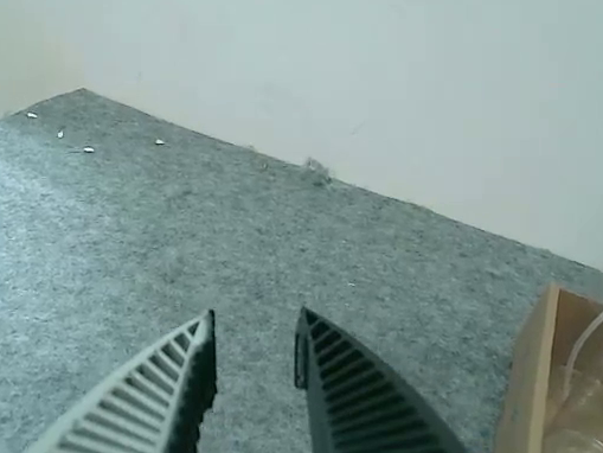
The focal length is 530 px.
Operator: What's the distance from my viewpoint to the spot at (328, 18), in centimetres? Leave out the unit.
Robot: 51.8
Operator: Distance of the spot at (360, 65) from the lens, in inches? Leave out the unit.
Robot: 20.8
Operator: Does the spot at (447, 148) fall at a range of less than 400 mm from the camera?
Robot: no
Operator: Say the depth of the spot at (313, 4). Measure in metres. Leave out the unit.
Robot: 0.518
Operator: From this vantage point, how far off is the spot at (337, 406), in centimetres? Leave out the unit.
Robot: 9.5
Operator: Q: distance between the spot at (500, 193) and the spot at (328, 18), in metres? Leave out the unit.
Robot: 0.237
